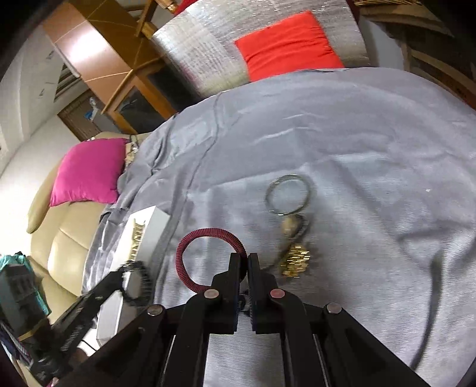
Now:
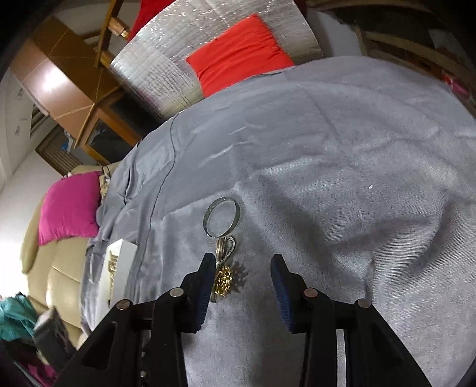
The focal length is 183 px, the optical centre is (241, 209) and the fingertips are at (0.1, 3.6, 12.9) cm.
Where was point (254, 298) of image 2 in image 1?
[328, 281]
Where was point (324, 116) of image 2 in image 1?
[383, 119]
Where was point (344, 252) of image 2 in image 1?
[413, 241]
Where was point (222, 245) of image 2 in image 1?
[295, 223]
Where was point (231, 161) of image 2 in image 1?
[293, 143]
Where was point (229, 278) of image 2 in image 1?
[302, 258]
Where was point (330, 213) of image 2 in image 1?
[398, 206]
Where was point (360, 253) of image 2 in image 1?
[428, 243]
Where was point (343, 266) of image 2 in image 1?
[413, 253]
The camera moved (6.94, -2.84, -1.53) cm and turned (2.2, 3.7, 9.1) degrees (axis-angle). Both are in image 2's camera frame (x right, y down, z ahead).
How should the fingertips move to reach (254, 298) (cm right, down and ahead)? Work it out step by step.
In image 1: (328, 281)
Lens distortion: too large to triangulate
Estimated depth ≈ 17.0 cm
Right of the camera ≈ 1.3 cm
Down from the camera ≈ 9.0 cm
From the fingertips = (right, down, depth) - fingertips = (1.3, 9.0, 17.0) - (0.1, 3.6, 12.9) = (1.2, 5.4, 4.1) cm
Would closing now pinch that exact spot? no
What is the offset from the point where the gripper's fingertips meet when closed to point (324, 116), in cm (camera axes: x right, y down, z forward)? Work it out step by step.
In image 1: (383, 119)
Lens distortion: too large to triangulate
Estimated depth ≈ 24.8 cm
Right of the camera ≈ 13.5 cm
Down from the camera ≈ -15.1 cm
From the fingertips = (right, down, depth) - fingertips = (13.5, -15.1, 24.8) - (0.1, 3.6, 12.9) = (13.4, -18.7, 11.9) cm
Would closing now pinch that exact spot? no
